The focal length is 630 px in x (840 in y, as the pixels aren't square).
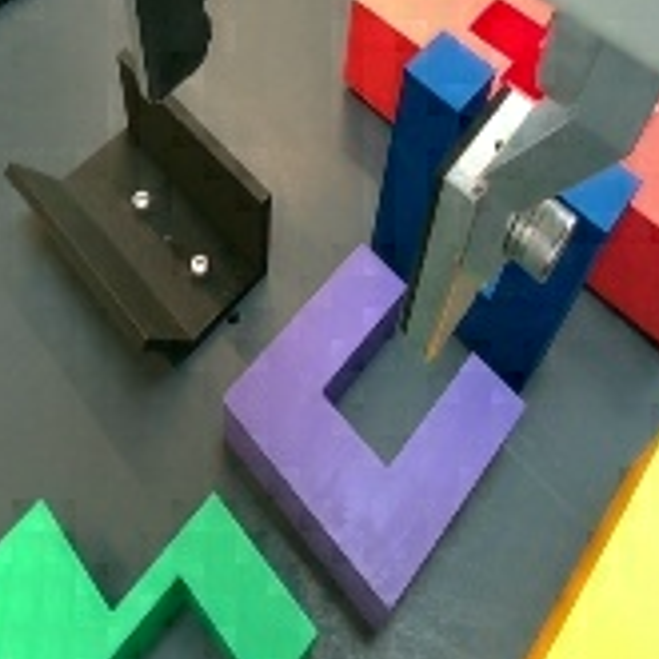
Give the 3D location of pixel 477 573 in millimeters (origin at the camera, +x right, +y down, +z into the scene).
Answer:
(66, 83, 295)

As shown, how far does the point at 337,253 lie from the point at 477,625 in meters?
0.16

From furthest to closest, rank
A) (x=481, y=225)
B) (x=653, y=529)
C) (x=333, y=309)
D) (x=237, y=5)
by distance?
(x=237, y=5), (x=333, y=309), (x=653, y=529), (x=481, y=225)

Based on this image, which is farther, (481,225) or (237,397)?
(237,397)

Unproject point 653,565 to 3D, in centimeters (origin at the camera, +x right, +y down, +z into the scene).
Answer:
(12.9, 7.1, 26.7)

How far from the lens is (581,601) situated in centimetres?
25.8

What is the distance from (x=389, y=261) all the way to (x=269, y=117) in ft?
0.37

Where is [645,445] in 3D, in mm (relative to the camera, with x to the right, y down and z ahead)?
(157, 43, 333)

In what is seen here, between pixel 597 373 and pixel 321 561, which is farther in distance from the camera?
pixel 597 373

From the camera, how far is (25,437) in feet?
0.97

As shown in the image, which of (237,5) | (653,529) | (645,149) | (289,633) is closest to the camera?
(289,633)

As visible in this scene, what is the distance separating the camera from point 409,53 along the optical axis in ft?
1.22

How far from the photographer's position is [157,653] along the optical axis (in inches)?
10.39

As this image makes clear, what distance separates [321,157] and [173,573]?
0.22 meters

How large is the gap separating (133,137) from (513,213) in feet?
1.02

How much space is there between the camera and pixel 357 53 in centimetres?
39.8

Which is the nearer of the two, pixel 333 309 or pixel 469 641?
pixel 469 641

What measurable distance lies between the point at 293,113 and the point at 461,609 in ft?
0.81

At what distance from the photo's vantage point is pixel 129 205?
0.35 meters

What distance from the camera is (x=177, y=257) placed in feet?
1.12

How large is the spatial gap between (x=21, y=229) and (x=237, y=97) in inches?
6.00

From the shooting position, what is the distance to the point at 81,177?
358 millimetres

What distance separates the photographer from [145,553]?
281 mm
